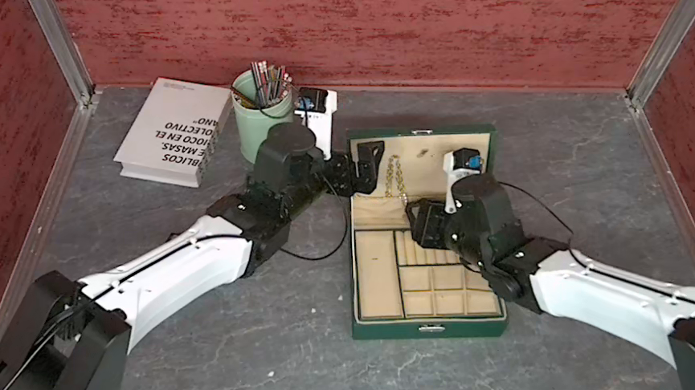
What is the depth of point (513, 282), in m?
0.662
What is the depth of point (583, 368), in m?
0.870
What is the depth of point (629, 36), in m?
1.170
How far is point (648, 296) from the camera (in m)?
0.528
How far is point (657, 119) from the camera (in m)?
1.222
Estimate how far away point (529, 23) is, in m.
1.145
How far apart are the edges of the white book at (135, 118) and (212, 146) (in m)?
0.164
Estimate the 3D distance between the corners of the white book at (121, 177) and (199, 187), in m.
0.156
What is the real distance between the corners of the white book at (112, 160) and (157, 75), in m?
0.210
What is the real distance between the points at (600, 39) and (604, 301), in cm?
76.1
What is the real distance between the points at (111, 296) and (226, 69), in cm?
80.7
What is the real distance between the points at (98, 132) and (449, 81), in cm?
73.6
